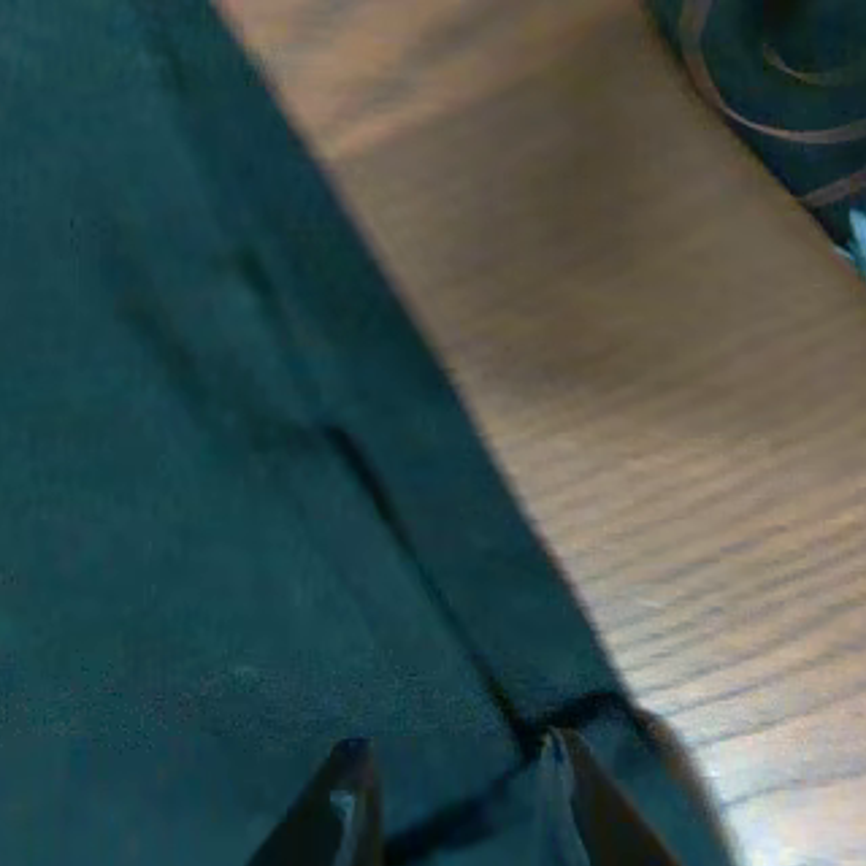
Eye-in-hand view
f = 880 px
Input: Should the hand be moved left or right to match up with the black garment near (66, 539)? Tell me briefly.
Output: My answer: left.
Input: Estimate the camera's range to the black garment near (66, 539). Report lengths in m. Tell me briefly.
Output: 0.206 m, roughly.
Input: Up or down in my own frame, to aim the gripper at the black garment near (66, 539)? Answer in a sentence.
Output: It's down in the gripper's frame.
